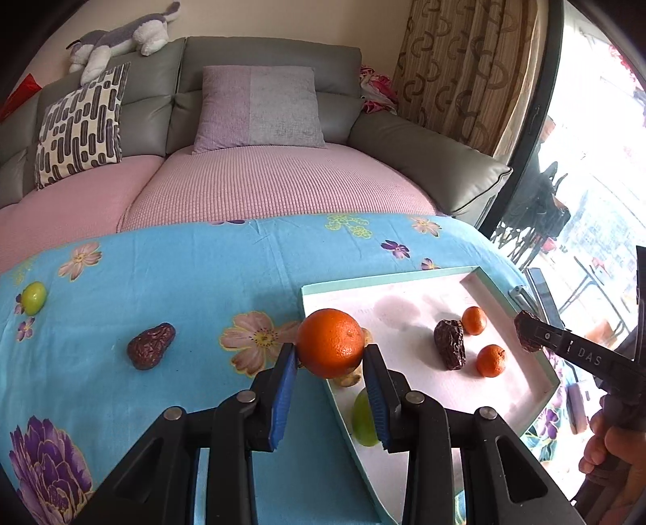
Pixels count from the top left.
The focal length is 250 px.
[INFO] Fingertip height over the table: 8.9 cm
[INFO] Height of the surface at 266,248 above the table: 0.0 cm
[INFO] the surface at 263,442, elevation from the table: 12.5 cm
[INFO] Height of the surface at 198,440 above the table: 12.0 cm
